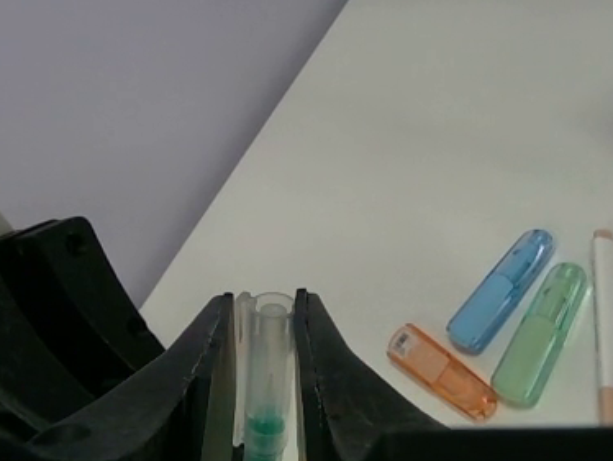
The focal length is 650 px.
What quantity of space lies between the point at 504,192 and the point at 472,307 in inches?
3.56

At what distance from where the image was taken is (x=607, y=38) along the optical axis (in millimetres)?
445

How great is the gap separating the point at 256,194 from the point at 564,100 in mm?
311

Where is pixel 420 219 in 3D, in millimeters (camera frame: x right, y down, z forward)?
(84, -8, 480)

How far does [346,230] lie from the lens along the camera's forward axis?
0.53 m

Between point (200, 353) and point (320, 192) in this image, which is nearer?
point (200, 353)

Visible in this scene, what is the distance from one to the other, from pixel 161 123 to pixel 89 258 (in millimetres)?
498

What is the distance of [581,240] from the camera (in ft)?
1.26

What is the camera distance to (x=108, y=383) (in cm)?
18.7

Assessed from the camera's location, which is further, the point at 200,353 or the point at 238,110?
the point at 238,110

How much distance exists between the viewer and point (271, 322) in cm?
14.6

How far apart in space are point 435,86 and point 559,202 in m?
0.18

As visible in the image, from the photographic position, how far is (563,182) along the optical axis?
411 mm

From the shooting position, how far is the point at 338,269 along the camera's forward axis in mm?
513

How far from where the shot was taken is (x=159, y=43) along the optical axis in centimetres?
64.6

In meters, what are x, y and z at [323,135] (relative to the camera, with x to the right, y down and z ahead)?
(0.016, -0.091, 0.621)

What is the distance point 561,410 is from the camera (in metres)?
0.34

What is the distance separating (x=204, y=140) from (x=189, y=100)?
0.05m

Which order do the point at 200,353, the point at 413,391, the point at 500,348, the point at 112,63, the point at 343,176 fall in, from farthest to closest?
the point at 112,63 → the point at 343,176 → the point at 413,391 → the point at 500,348 → the point at 200,353

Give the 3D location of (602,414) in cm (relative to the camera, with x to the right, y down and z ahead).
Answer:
(14.5, 9.0, 32.0)

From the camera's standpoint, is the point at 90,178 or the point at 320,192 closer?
the point at 320,192

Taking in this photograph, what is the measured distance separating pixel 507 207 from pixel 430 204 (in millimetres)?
65

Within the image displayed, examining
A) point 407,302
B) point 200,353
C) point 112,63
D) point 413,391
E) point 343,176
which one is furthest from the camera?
point 112,63
